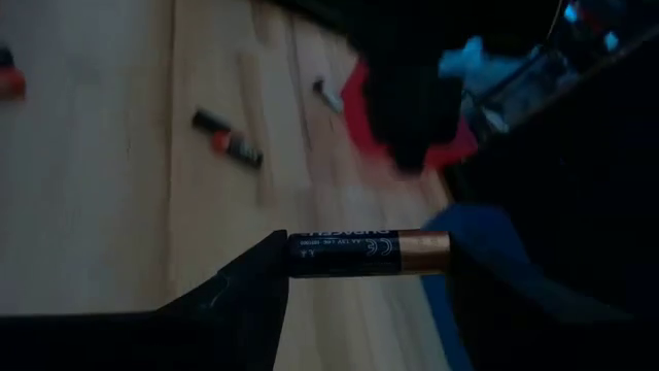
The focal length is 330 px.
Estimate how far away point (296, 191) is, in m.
0.329
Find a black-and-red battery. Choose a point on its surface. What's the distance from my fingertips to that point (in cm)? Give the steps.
Where the fingertips would meet: pixel (365, 243), depth ≈ 10.9 cm
Black-and-red battery: pixel (12, 78), depth ≈ 22.2 cm
Ahead = object depth - fingertip depth = 22.2 - 10.9 = 11.3 cm
Right of the fingertips ≈ -22.5 cm
Down from the fingertips ≈ -9.1 cm
Total distance = sqrt(ahead^2 + right^2 + down^2) = sqrt(11.3^2 + (-22.5)^2 + (-9.1)^2) = 26.8 cm
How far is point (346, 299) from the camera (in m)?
0.302
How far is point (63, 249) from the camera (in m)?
0.201
